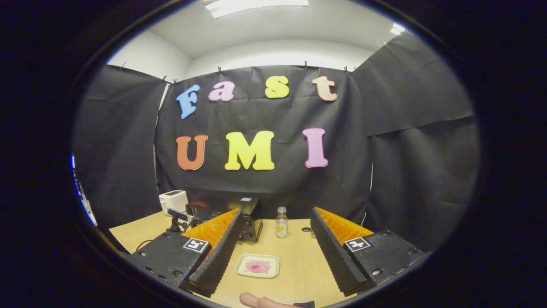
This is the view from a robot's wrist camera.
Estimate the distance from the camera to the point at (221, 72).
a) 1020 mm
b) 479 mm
a)
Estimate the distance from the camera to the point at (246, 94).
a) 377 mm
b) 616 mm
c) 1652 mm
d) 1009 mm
d)
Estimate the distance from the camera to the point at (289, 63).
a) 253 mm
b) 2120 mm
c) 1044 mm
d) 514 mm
c)
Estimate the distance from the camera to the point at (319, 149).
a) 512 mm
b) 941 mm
b)
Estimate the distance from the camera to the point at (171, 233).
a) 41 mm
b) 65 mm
b)
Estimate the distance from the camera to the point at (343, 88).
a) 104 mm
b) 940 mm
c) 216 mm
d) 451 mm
b)
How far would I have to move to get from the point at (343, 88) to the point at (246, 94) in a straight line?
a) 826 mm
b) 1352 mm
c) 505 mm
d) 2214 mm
a)
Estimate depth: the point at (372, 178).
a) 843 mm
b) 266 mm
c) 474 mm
a)
